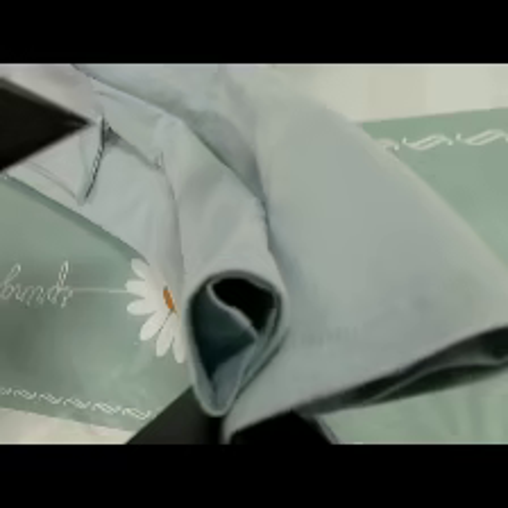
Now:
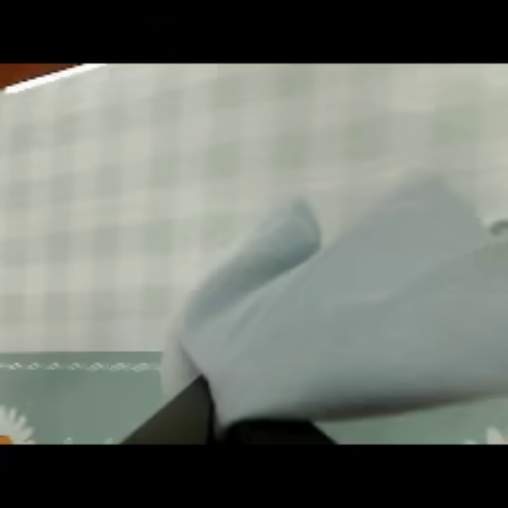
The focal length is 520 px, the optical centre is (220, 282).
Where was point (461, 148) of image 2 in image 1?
out of view
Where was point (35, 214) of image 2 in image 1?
out of view
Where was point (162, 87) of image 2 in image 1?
out of view
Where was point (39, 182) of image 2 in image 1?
out of view
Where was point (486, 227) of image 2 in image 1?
out of view
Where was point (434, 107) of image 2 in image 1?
out of view
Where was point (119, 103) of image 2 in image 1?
out of view
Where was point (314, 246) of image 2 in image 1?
out of view
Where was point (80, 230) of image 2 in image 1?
out of view
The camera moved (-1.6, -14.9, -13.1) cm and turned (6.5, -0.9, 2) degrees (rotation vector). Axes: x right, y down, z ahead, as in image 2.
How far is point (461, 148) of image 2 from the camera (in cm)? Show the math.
Match in image 1: out of view, so can't triangulate
Depth ≈ 49.0 cm
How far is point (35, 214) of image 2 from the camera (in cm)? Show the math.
Match in image 1: out of view, so can't triangulate
Depth ≈ 72.4 cm
